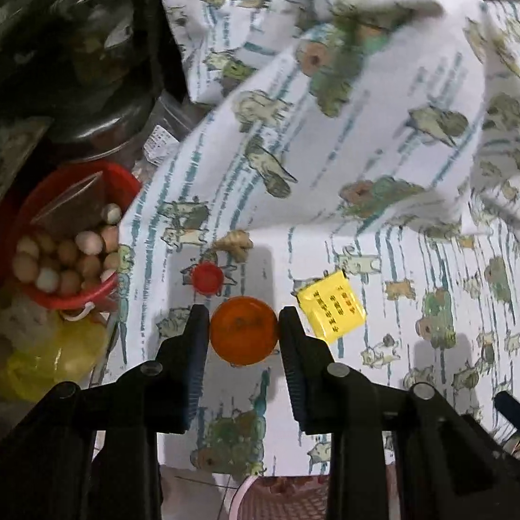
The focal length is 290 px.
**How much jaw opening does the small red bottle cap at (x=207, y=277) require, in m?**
0.031 m

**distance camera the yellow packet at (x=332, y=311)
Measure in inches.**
That's 10.4 in.

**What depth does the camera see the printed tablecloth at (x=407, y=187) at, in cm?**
The printed tablecloth at (x=407, y=187) sits about 20.1 cm away.

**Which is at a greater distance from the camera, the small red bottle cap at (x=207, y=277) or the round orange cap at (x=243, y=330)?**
The more distant is the small red bottle cap.

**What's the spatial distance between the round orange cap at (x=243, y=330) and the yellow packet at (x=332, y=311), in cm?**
Approximately 17.0 cm.

